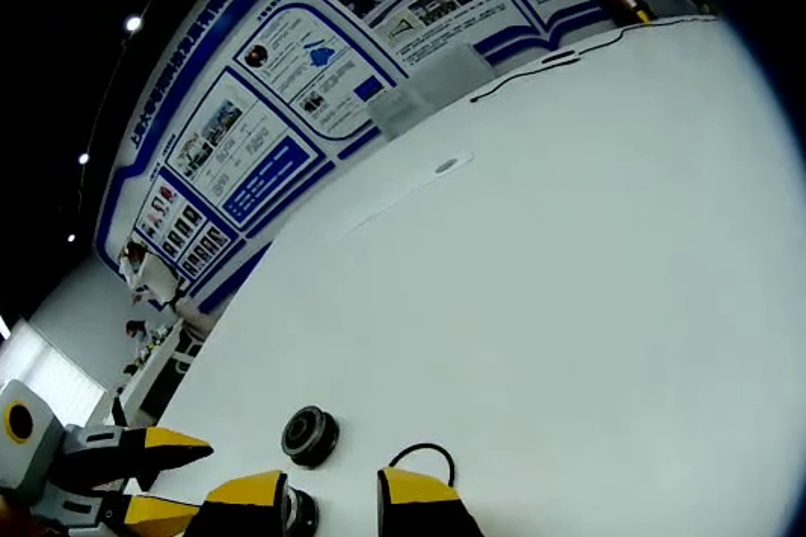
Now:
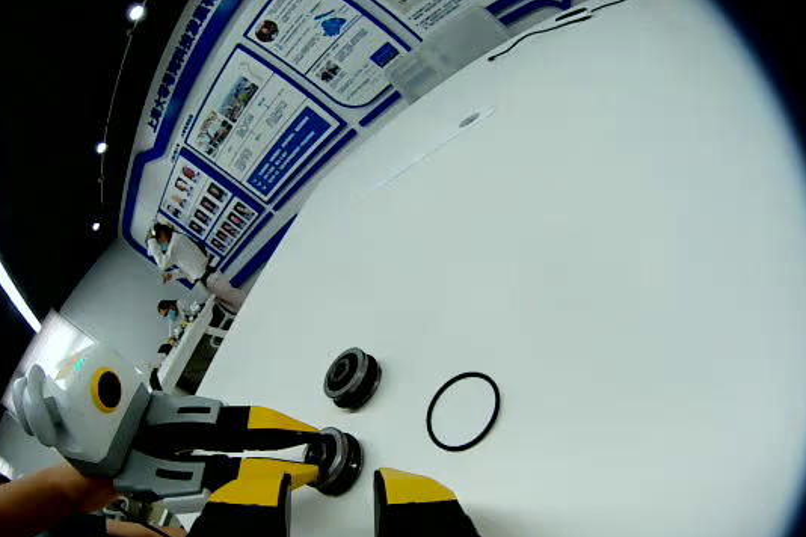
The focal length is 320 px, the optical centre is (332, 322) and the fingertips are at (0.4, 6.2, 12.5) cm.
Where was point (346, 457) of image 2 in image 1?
[301, 516]
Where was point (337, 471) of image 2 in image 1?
[291, 530]
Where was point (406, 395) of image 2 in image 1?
[365, 455]
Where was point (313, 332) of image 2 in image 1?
[275, 379]
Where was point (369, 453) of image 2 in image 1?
[325, 511]
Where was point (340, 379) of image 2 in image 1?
[297, 437]
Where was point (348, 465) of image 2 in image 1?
[303, 524]
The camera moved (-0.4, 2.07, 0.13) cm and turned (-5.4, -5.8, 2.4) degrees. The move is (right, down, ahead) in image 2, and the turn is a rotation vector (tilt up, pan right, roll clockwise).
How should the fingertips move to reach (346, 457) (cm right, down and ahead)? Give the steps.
Same point in image 1: (301, 516)
Lens distortion: too large to triangulate
Estimated depth ~ 17.9 cm
Right of the camera ~ 0.8 cm
Down from the camera ~ 8.1 cm
From the fingertips = (right, down, depth) - fingertips = (0.8, 8.1, 17.9) - (0.4, 6.2, 12.5) = (0.4, 1.9, 5.4) cm
If I closed now, would that point be between the fingertips? no
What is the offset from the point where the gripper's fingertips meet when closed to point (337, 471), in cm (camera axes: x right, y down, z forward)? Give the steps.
Same point in image 1: (291, 530)
Lens distortion: too large to triangulate
Estimated depth ~ 17.4 cm
Right of the camera ~ 0.3 cm
Down from the camera ~ 8.8 cm
From the fingertips = (right, down, depth) - fingertips = (0.3, 8.8, 17.4) - (0.4, 6.2, 12.5) = (-0.1, 2.6, 4.9) cm
If I closed now, would that point be between the fingertips? no
